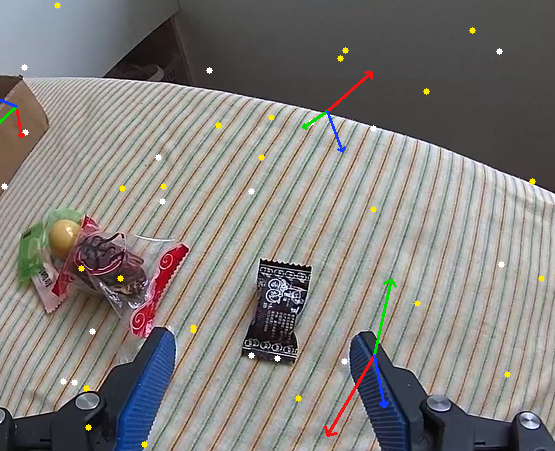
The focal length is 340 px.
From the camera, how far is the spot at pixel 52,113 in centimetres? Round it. 28 centimeters
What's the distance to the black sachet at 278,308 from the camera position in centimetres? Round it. 17 centimeters
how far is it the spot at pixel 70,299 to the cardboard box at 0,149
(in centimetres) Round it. 16 centimeters
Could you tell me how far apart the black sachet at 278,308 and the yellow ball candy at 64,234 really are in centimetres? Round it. 15 centimeters
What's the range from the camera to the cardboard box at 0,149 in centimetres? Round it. 22 centimeters
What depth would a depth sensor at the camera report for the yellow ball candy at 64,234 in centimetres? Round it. 19 centimeters
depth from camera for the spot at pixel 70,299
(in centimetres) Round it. 18 centimeters
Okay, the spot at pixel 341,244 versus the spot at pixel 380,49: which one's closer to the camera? the spot at pixel 341,244
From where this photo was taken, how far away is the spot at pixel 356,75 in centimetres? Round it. 65 centimeters
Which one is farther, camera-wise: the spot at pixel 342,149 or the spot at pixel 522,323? the spot at pixel 342,149
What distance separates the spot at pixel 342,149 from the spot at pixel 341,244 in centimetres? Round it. 7 centimeters
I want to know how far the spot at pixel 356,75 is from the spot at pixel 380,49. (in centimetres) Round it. 9 centimeters
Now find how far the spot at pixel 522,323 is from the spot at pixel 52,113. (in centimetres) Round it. 44 centimeters
